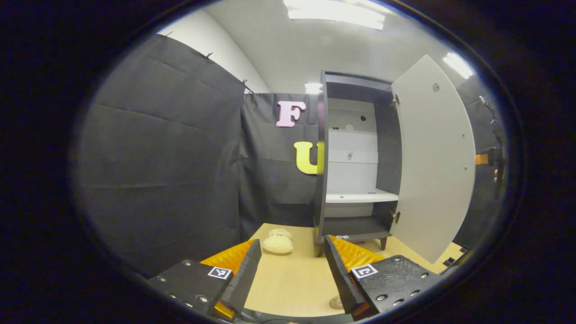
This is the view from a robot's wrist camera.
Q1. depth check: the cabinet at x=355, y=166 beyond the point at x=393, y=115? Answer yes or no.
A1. yes

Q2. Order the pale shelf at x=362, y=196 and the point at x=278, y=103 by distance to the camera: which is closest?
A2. pale shelf at x=362, y=196

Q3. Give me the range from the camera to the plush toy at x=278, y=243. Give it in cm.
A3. 57.6

